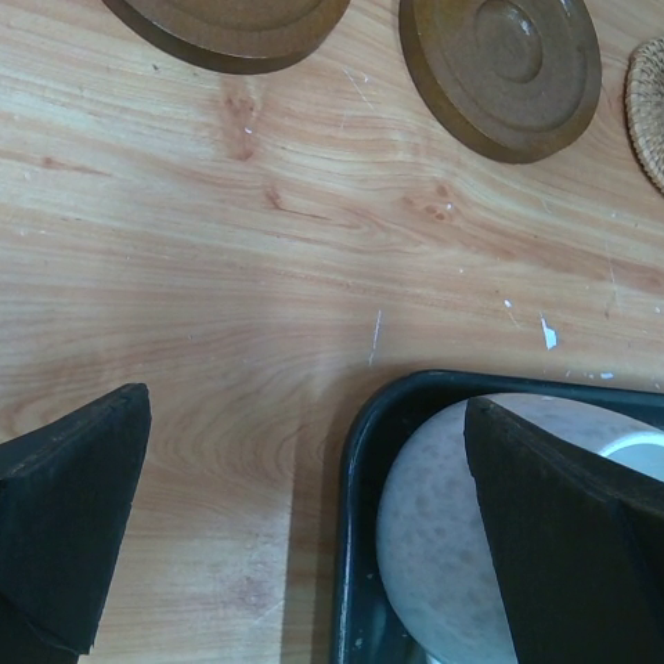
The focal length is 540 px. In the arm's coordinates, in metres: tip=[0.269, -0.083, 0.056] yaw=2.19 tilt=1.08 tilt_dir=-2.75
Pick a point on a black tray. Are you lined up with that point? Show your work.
Black tray: at (368, 630)
Going straight down, the gripper lands at: (254, 406)
Error right in the image ≈ 0.042 m
Error up in the image ≈ -0.077 m
Image right, in the arm's axes = (cos(yaw), sin(yaw)) = (cos(2.19), sin(2.19)) = (-0.580, 0.814)
Image up, in the arm's axes = (-sin(yaw), cos(yaw)) = (-0.814, -0.580)
Move = error right · image right + error up · image up = 0.042 · (-0.580, 0.814) + (-0.077) · (-0.814, -0.580) = (0.038, 0.079) m
New position = tip + move = (0.269, -0.083) + (0.038, 0.079) = (0.307, -0.004) m
Length of the move = √(0.038² + 0.079²) = 0.088 m
Lined up (within 0.02 m)? 0.088 ≥ 0.02, so no
